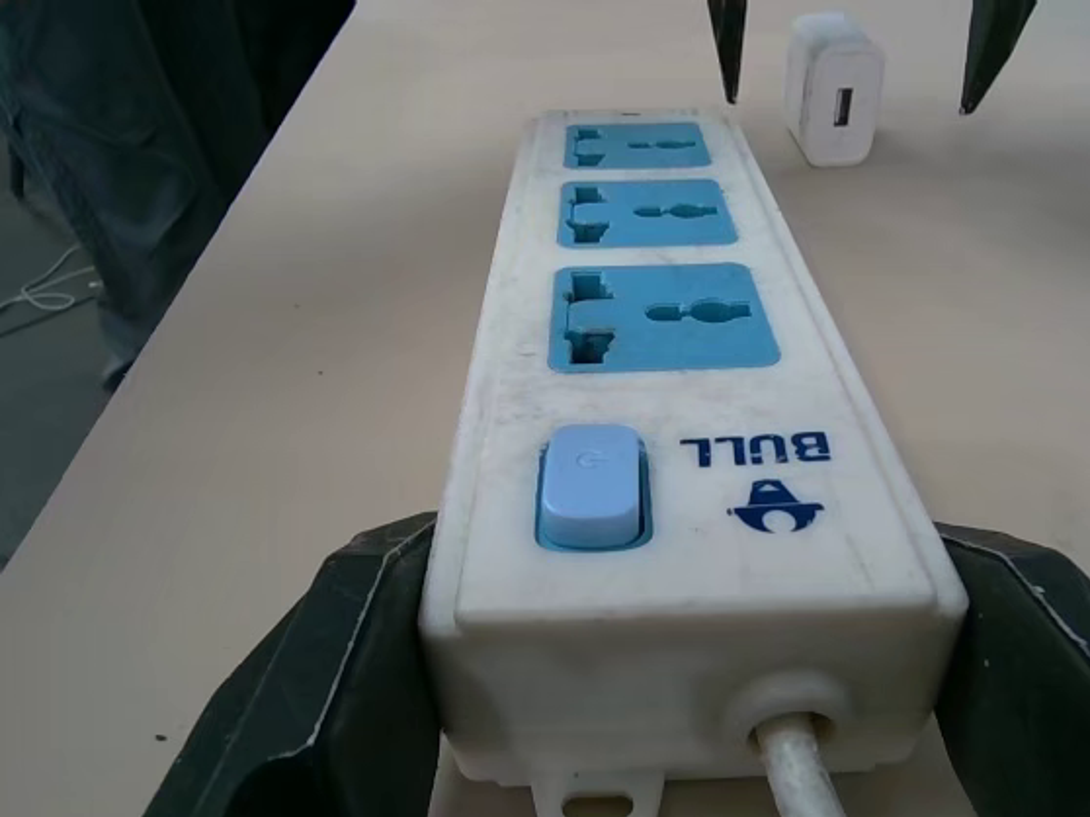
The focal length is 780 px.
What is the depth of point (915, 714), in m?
0.081
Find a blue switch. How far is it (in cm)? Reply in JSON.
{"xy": [590, 487], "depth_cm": 7.9}
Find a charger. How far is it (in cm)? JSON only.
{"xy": [829, 96], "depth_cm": 22.2}
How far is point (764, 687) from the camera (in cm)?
7.6
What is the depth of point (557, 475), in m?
0.081
